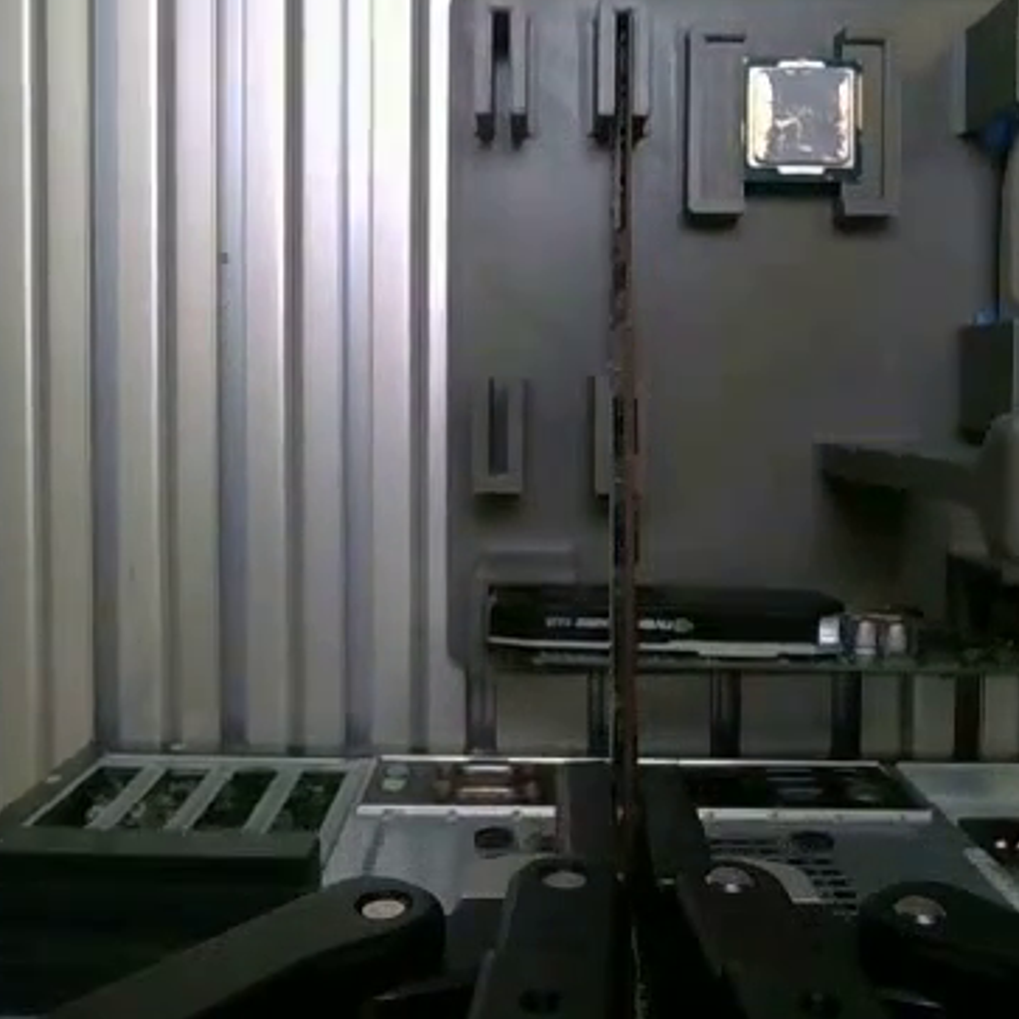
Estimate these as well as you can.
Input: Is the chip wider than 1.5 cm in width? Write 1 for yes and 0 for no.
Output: 1
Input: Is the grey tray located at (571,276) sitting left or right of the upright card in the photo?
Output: Left.
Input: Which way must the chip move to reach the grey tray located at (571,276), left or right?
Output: Left.
